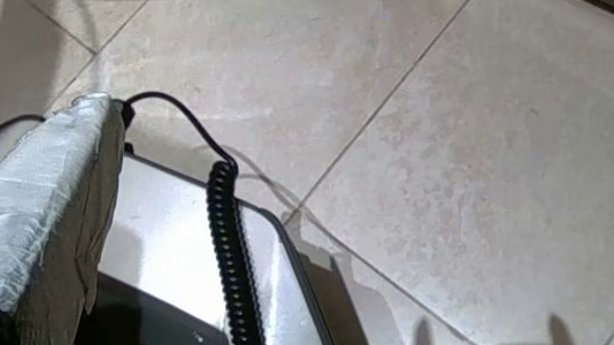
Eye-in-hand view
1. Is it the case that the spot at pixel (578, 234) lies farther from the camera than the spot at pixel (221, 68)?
no
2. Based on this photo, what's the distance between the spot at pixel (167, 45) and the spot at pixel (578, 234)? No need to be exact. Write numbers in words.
five hundred forty-six millimetres
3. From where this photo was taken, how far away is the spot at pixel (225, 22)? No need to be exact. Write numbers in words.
nine hundred thirty-eight millimetres
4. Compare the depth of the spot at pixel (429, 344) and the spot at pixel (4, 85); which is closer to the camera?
the spot at pixel (429, 344)
